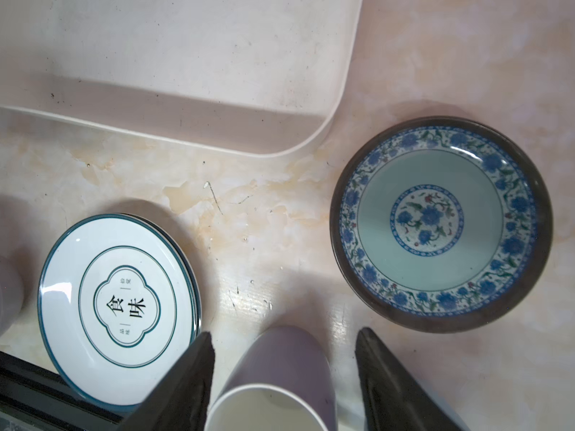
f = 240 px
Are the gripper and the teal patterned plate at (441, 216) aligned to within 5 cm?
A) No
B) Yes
A) No
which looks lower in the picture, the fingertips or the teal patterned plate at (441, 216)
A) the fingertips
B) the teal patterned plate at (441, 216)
A) the fingertips
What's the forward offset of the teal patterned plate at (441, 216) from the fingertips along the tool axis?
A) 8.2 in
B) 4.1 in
B) 4.1 in
